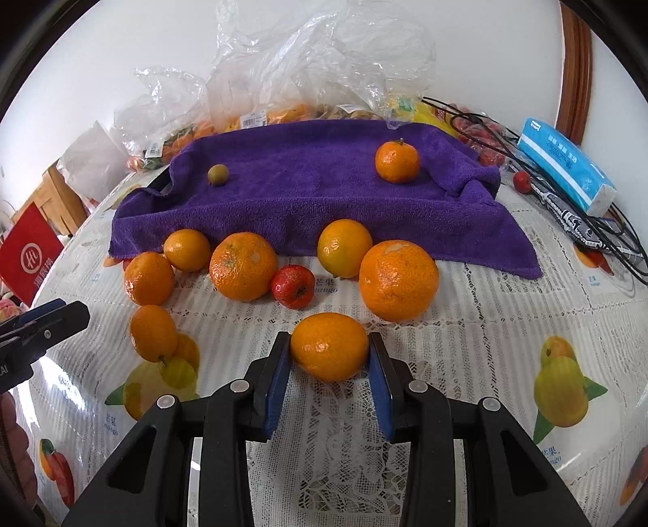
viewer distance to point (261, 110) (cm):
33.0
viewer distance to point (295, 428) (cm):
9.9
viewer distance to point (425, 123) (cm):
26.3
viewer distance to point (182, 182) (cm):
23.3
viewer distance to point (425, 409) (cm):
6.3
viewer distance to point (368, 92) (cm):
25.7
